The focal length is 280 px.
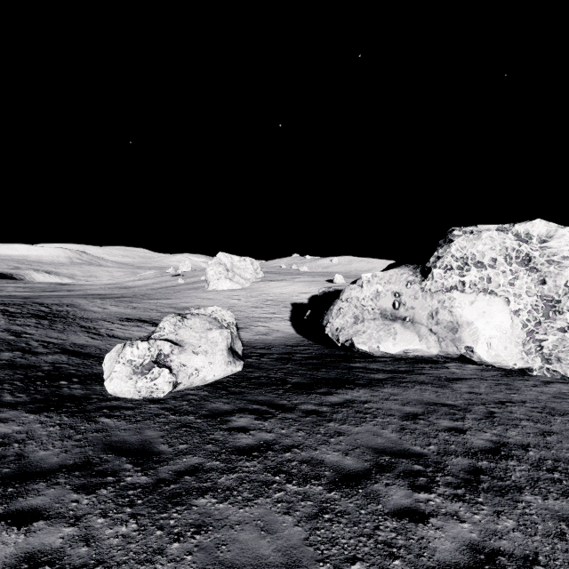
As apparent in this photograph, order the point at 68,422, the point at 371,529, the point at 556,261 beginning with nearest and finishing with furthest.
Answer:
the point at 371,529 < the point at 68,422 < the point at 556,261

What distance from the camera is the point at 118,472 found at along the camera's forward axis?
5.21m

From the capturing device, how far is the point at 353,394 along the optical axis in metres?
10.4

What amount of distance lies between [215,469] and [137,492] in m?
1.36

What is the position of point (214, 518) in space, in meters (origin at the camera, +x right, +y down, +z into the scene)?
(-1.05, 3.52, 4.28)

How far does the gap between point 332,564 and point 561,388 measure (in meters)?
13.5

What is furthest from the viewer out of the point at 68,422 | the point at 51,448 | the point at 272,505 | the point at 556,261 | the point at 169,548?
the point at 556,261

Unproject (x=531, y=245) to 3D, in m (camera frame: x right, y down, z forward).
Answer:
(11.11, -1.74, 12.81)

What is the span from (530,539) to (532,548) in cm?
20

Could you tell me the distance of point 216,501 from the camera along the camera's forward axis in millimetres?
4637

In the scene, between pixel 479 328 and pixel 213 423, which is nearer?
pixel 213 423

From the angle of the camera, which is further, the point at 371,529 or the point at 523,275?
the point at 523,275

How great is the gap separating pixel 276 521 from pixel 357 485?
5.80ft

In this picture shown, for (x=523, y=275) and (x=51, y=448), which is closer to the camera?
(x=51, y=448)

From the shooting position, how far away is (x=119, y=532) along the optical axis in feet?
12.9

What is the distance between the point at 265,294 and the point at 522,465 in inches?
1720

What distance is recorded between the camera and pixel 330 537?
13.4ft

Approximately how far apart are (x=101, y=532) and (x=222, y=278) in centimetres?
5351

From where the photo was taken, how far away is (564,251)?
1214 cm

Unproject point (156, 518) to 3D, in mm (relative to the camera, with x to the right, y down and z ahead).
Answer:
(-1896, 3458, 4199)

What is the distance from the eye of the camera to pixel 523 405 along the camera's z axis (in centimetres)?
979

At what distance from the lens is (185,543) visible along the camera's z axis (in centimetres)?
382

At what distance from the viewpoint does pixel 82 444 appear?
6.09 metres
